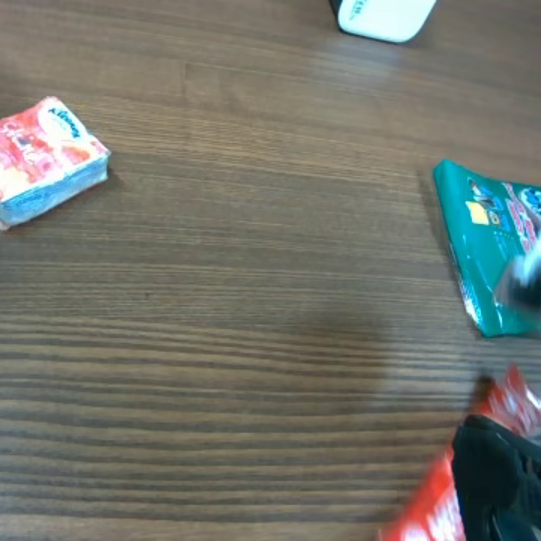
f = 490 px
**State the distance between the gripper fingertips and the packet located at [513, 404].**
25.8 centimetres

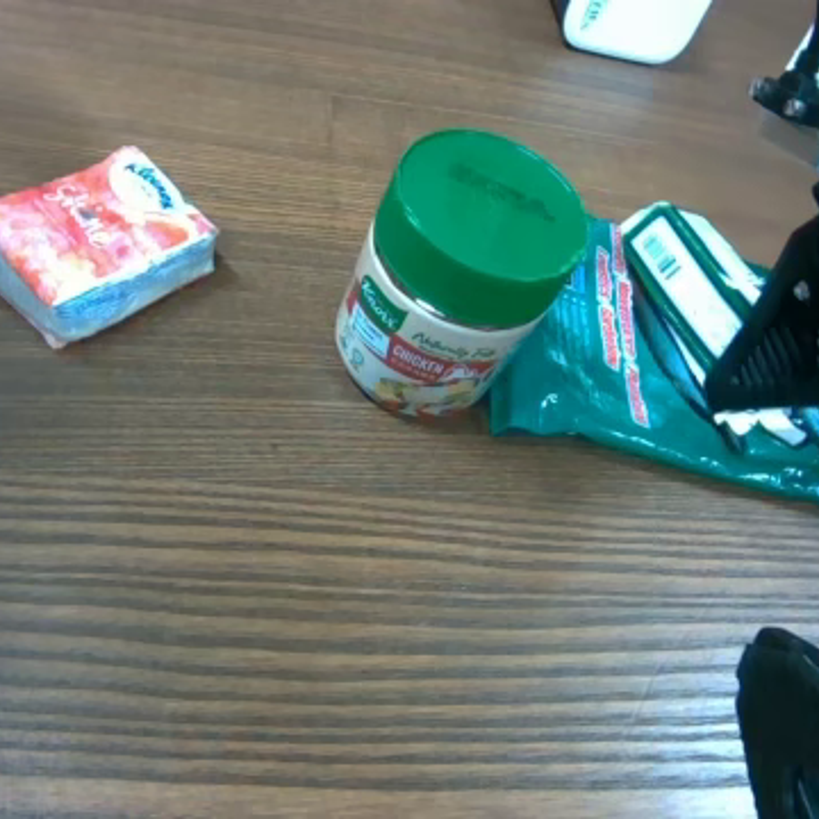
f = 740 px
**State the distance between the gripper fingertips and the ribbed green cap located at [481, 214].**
16.7 centimetres

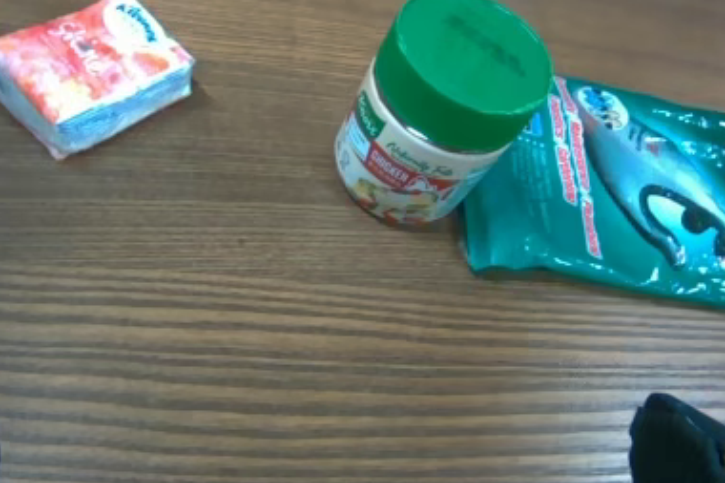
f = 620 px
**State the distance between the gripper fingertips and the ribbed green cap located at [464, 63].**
17.1 centimetres

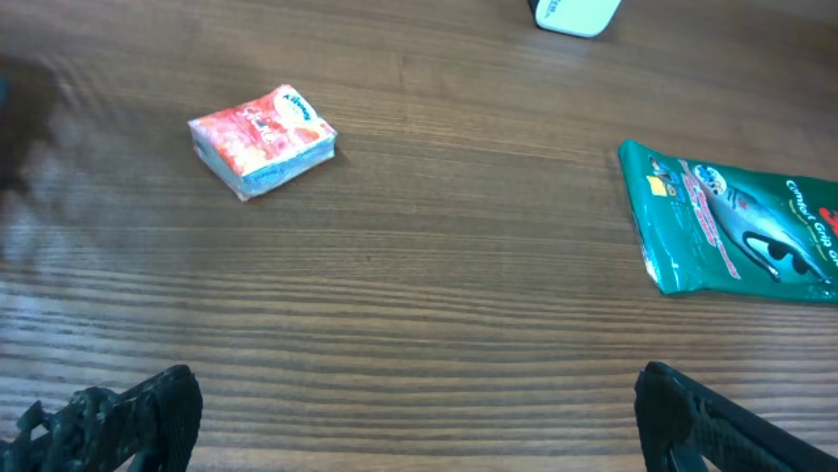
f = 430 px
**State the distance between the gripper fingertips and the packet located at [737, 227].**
36.9 centimetres

